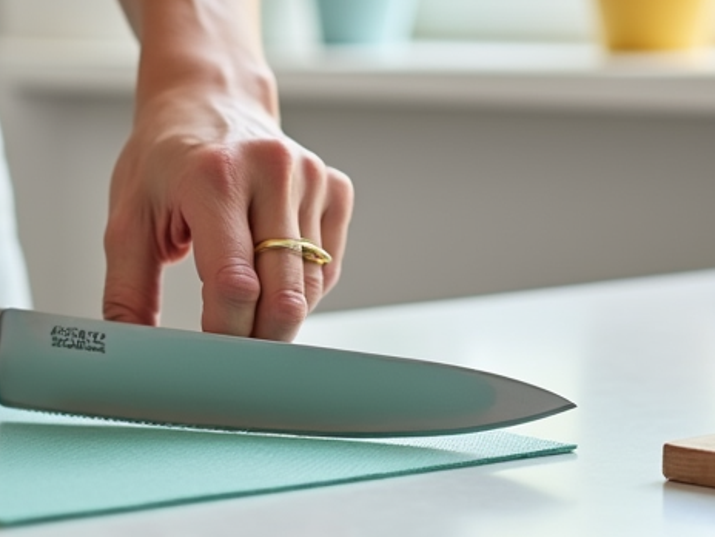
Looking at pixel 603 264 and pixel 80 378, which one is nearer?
pixel 80 378

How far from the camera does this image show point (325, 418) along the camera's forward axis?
83cm

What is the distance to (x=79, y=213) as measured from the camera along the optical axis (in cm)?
228

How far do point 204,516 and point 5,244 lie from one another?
2.21ft

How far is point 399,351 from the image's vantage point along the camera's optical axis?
1095 millimetres

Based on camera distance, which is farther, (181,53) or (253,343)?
(181,53)

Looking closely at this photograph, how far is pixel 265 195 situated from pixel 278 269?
0.04 meters

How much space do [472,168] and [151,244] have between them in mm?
1015

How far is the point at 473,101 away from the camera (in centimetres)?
187

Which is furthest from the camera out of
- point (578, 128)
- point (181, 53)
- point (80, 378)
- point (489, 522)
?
point (578, 128)

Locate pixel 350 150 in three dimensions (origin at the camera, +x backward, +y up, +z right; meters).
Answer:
(-2.05, 0.12, -0.01)

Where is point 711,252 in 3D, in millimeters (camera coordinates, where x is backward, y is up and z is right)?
(-1819, 14, 306)

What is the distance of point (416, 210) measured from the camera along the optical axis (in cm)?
201

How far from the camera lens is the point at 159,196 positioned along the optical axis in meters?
0.96

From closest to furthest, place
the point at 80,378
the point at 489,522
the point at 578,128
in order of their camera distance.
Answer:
the point at 489,522
the point at 80,378
the point at 578,128

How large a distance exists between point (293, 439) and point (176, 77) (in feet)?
0.90

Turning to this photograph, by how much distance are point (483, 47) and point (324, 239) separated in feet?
3.90

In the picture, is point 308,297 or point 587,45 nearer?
point 308,297

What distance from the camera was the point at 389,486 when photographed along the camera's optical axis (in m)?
0.76

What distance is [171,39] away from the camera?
1078mm

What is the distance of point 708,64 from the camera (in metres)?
1.84

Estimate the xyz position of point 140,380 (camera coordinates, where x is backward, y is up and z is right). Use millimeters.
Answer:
(-851, -46, -89)

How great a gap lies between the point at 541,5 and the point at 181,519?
5.04 feet
